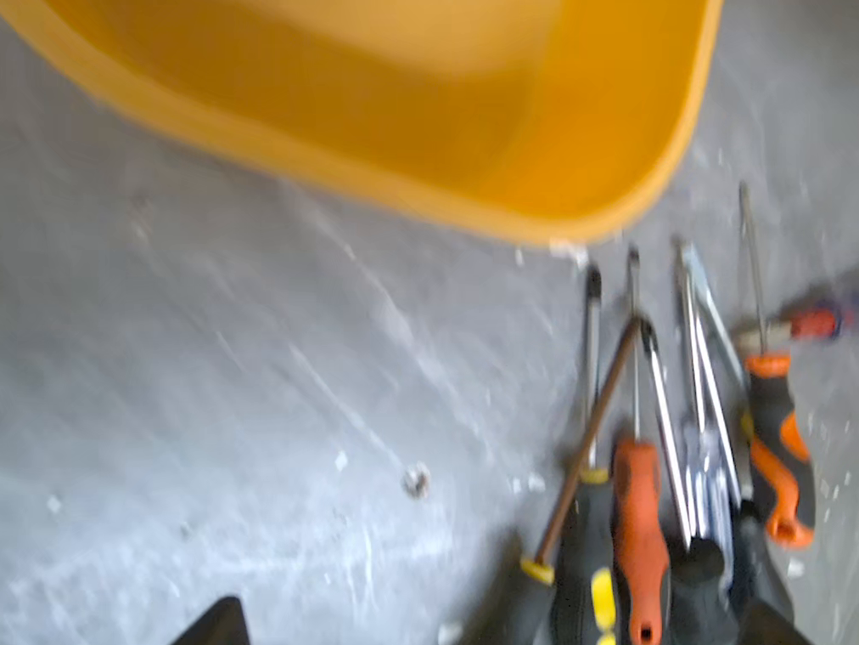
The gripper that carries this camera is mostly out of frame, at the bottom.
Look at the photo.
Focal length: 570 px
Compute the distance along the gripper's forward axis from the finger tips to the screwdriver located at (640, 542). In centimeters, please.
11.0
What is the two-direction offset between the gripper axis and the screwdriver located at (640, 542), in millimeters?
66 to the right / 102 down
